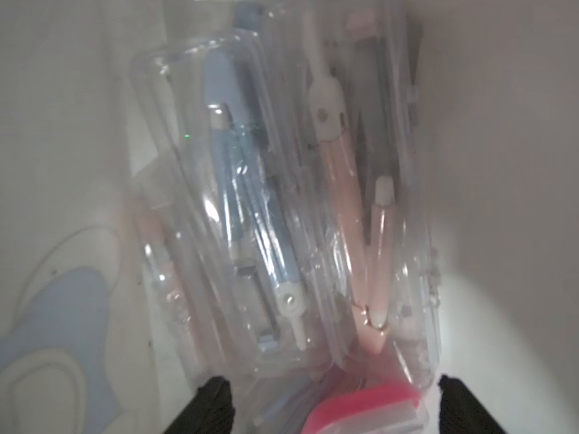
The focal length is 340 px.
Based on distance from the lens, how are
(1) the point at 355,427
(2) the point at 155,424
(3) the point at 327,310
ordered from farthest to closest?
(2) the point at 155,424
(3) the point at 327,310
(1) the point at 355,427

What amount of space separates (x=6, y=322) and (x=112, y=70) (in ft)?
0.280

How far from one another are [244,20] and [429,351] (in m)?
0.140

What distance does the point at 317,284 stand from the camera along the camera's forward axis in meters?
0.144

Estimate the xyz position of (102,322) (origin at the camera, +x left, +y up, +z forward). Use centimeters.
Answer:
(7.6, -4.1, 15.4)

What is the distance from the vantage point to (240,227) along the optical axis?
0.144 meters

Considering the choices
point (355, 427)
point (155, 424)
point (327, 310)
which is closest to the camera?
point (355, 427)

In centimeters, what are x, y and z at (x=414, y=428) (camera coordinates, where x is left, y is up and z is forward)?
(-5.1, -7.9, 13.2)

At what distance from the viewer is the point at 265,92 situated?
0.423ft

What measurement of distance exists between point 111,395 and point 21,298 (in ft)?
0.225

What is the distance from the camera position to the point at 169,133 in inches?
5.56

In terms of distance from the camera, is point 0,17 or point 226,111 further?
point 226,111

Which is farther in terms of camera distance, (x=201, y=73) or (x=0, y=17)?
(x=201, y=73)

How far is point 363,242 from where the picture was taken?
0.132 m

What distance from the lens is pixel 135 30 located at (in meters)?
0.130

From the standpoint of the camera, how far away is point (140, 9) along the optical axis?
128 millimetres

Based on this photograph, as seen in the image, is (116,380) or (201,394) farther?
(116,380)

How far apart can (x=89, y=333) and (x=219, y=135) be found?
0.090 meters

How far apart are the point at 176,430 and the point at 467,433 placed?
0.064m

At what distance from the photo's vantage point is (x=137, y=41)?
0.131 meters

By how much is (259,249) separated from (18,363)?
83 mm

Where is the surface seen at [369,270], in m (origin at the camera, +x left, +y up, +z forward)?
(-0.033, -0.020, 0.134)

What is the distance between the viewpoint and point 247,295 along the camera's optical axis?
0.506ft
